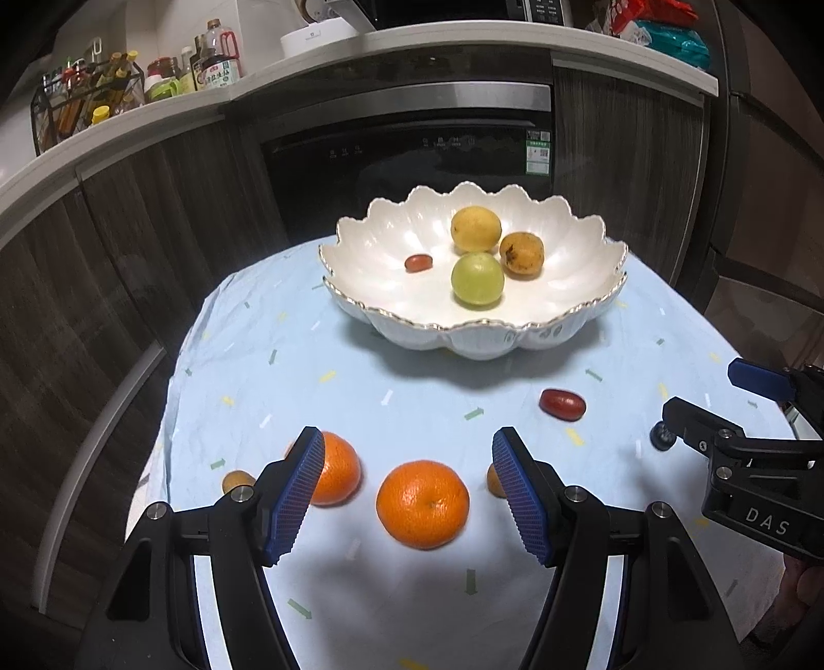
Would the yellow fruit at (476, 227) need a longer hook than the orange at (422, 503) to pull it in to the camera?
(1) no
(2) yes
(2) yes
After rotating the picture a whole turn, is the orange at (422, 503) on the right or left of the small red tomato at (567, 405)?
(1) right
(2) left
(2) left
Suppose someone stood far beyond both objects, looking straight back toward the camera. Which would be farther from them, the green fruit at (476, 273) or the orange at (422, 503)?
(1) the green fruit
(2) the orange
(2) the orange
